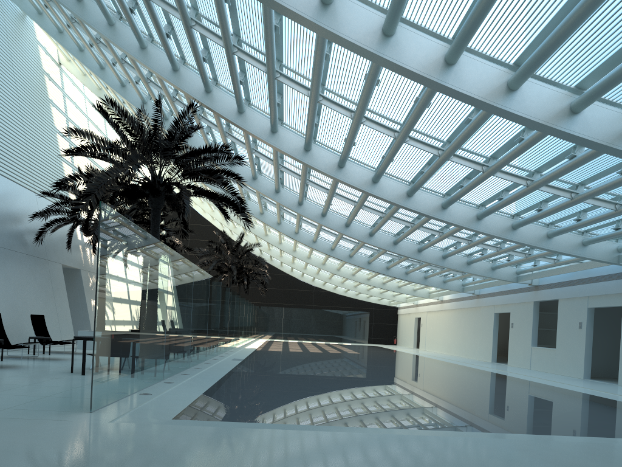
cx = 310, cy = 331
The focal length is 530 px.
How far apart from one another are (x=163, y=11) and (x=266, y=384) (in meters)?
8.30

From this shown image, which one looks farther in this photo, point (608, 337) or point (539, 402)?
point (608, 337)

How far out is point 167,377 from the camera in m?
11.0

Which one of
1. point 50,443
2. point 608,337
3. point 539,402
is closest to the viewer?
point 50,443

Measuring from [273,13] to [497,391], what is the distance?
8809 millimetres

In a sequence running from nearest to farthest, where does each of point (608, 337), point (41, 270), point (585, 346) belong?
point (585, 346), point (608, 337), point (41, 270)

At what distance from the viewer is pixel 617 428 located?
25.6 ft

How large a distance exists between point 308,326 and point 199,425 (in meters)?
37.0

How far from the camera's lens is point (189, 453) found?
4.87 meters

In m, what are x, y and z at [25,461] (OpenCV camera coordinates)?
(-2.33, 1.06, 4.32)

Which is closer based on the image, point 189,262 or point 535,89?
point 535,89

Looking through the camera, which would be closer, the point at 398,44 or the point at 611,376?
the point at 398,44

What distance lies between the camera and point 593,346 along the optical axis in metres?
17.8

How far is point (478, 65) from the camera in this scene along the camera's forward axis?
7.43 metres

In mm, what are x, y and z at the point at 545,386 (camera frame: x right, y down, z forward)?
(6203, 1436, 14029)

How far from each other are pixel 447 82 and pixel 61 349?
15.6 metres

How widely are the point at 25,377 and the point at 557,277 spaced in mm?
16694

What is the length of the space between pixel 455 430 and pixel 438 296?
79.1 feet

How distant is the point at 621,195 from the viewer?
35.6ft

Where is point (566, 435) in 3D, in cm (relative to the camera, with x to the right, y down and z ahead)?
(337, 137, 700)

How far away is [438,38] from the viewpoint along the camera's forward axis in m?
7.55

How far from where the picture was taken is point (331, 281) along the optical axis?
37.9 m

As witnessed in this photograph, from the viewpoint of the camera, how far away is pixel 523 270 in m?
19.3
